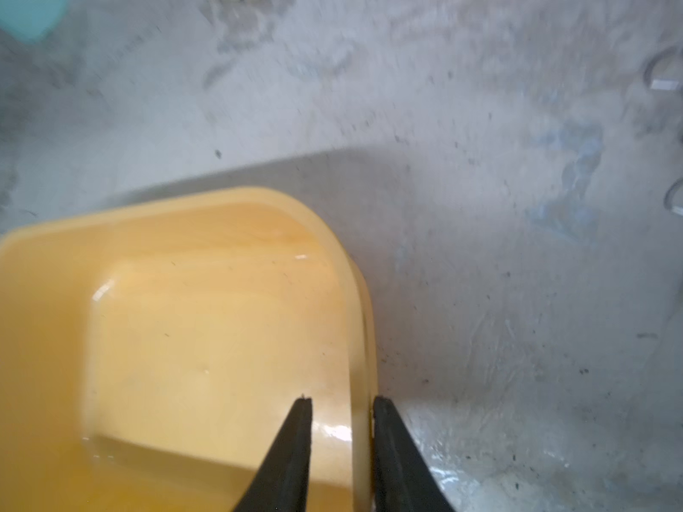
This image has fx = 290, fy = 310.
Robot, how far forward along the gripper's pointing direction is the shallow yellow-orange plastic storage box @ (156, 322) from your fingertips (inches)? 4.0
How should I move, left or right, to get my gripper in line with the shallow yellow-orange plastic storage box @ (156, 322)? left
